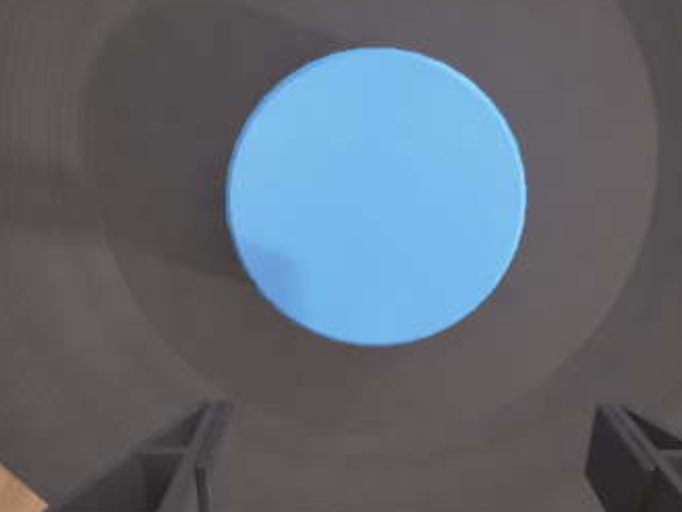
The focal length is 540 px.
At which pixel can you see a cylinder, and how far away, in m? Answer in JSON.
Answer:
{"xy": [376, 195], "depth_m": 0.113}

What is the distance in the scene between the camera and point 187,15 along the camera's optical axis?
0.418 feet

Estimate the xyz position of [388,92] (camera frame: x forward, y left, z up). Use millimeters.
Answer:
(107, -9, 32)

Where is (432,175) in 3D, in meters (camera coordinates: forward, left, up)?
(0.111, -0.019, 0.016)

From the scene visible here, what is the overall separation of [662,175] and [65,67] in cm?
14.4

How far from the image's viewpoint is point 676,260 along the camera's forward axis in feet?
0.44

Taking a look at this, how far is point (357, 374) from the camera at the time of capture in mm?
149

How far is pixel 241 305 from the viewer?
5.74 inches

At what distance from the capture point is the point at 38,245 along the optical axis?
0.456 ft

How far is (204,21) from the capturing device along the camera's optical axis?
128 mm

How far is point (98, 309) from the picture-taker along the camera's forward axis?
0.14 metres

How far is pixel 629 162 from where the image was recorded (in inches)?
5.14

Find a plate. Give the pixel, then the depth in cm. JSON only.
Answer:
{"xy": [131, 81], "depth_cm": 13.2}
